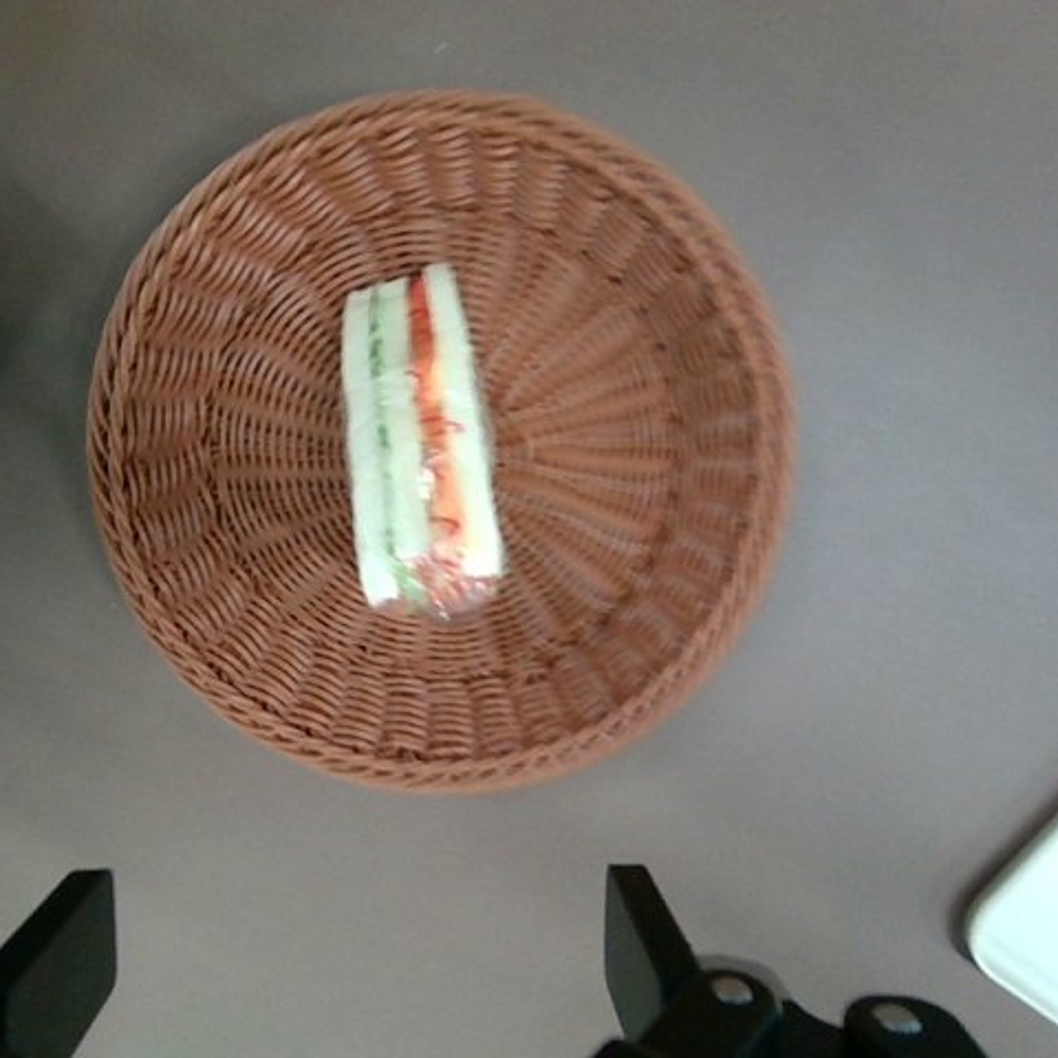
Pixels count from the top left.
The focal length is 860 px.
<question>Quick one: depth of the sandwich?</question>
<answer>About 31.2 cm.</answer>
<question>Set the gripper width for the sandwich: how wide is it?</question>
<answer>About 5.2 cm.</answer>
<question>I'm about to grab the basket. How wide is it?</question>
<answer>About 29.0 cm.</answer>
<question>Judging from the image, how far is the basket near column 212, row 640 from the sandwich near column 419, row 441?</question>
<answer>About 14.8 cm.</answer>
